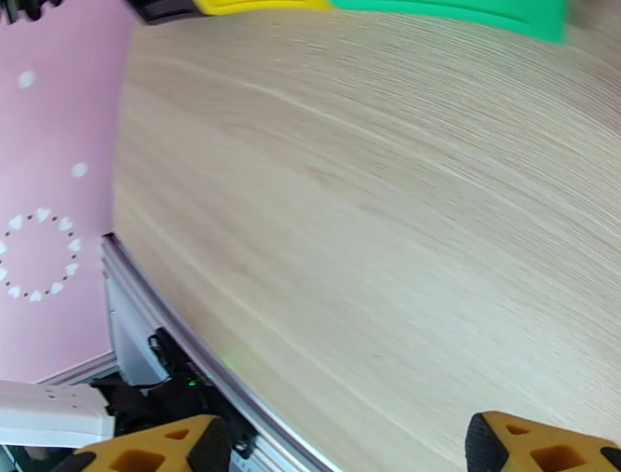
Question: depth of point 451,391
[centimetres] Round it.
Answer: 22cm

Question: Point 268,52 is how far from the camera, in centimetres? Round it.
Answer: 26cm

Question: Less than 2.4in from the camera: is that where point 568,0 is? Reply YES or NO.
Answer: NO

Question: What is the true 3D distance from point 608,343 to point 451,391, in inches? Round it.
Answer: 4in

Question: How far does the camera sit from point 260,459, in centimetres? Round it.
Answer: 41cm

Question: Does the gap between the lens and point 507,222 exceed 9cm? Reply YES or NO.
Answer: YES

